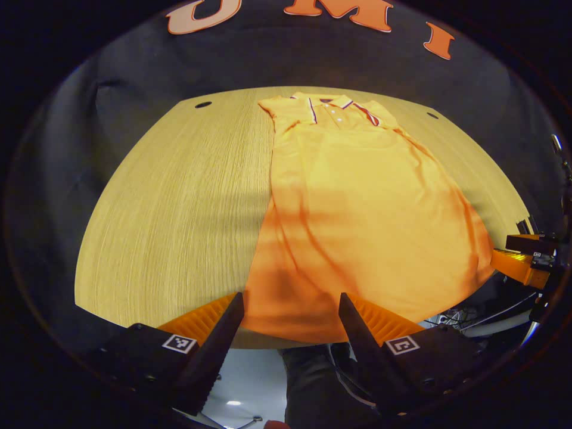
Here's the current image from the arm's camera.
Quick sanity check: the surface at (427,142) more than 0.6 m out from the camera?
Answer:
Nope.
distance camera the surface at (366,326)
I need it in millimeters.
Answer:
Roughly 86 mm.
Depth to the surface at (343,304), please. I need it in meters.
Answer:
Roughly 0.131 m.
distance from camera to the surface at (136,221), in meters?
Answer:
Roughly 0.227 m.
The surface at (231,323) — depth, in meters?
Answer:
Roughly 0.110 m.
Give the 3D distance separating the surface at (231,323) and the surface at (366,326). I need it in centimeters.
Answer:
Roughly 9.0 cm.
